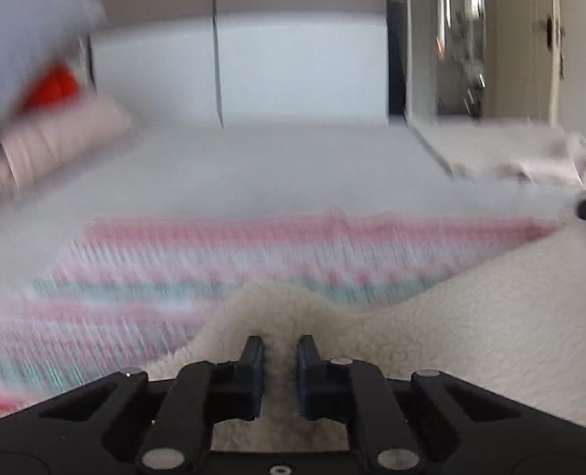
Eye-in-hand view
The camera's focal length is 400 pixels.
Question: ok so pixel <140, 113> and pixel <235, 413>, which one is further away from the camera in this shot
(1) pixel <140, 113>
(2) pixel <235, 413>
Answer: (1) pixel <140, 113>

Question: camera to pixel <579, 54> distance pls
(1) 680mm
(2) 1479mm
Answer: (2) 1479mm

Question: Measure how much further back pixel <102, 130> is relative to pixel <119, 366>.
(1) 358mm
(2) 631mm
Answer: (2) 631mm

